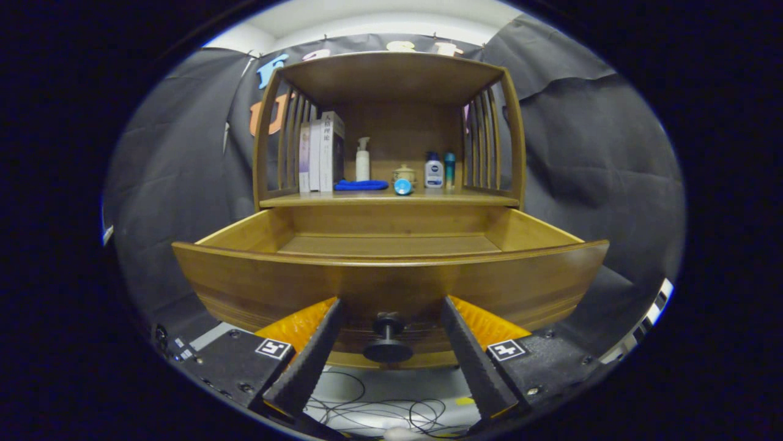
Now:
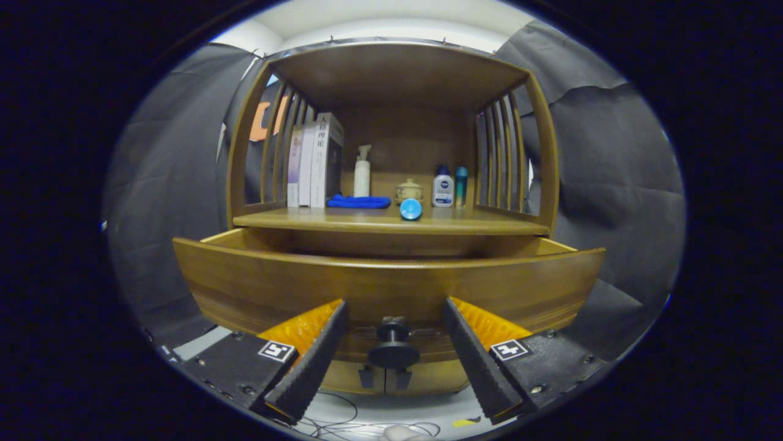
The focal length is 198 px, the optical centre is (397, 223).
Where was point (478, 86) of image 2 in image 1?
[460, 83]
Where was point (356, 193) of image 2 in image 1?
[358, 178]
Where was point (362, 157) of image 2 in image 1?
[362, 147]
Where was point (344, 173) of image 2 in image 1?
[347, 162]
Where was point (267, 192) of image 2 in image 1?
[283, 180]
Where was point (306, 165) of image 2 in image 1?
[315, 156]
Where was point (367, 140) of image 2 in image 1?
[366, 133]
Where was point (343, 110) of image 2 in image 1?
[343, 107]
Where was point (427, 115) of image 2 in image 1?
[417, 109]
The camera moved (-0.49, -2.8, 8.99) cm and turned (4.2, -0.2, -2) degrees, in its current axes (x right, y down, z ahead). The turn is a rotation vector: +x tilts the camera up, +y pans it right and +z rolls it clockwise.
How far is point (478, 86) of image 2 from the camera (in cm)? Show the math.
Same point in image 1: (460, 83)
Lens distortion: too large to triangulate
Depth ≈ 34.1 cm
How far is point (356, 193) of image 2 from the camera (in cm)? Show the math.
Same point in image 1: (358, 178)
Lens distortion: too large to triangulate
Depth ≈ 51.5 cm
